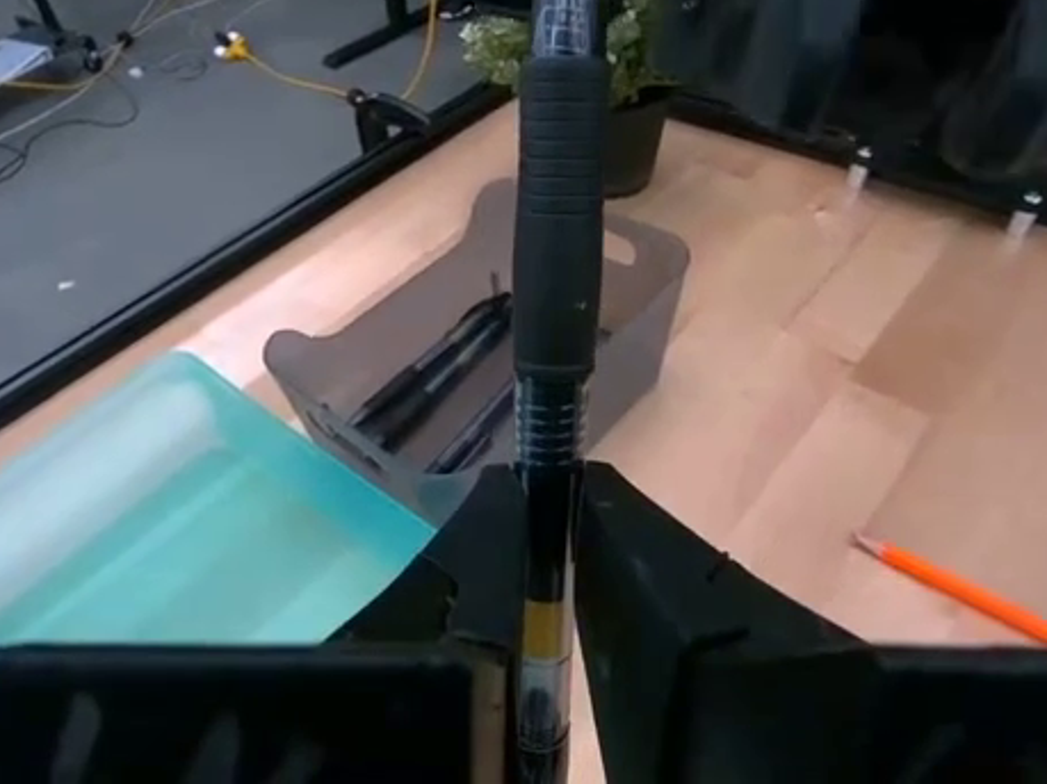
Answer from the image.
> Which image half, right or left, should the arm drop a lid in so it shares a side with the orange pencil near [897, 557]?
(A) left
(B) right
B
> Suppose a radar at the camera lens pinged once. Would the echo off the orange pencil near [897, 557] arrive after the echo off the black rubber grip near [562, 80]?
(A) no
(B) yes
B
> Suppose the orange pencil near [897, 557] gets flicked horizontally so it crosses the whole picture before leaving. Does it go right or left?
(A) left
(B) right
A
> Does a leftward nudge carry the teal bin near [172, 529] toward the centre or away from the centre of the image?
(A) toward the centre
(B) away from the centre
B
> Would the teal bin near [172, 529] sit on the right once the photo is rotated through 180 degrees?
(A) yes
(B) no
A
